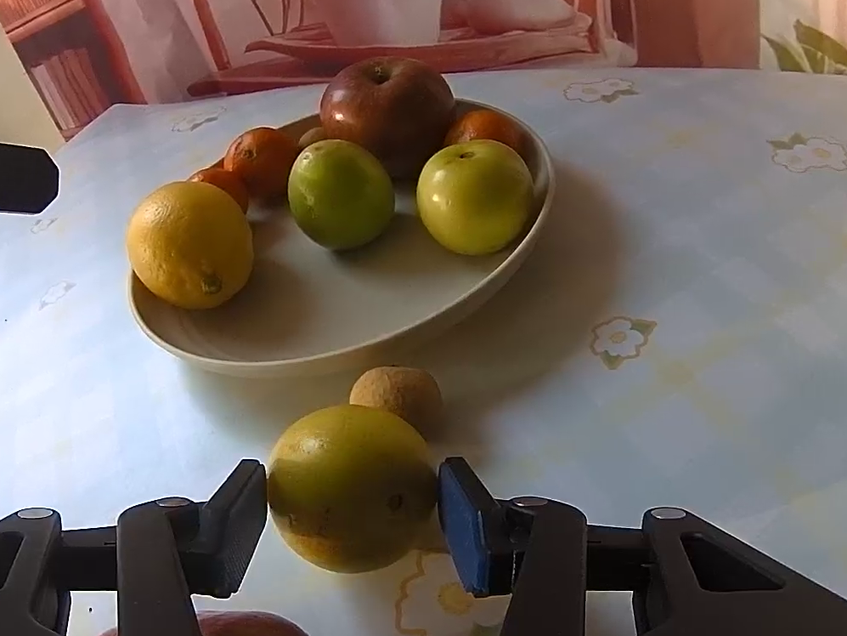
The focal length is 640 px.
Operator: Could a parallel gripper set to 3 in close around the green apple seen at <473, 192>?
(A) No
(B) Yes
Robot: B
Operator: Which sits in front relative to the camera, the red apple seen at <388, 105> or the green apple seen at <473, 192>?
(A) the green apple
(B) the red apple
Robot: A
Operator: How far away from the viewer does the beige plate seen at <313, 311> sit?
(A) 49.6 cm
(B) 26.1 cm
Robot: B
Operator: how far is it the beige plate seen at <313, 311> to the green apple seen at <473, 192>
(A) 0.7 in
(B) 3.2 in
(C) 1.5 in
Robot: B
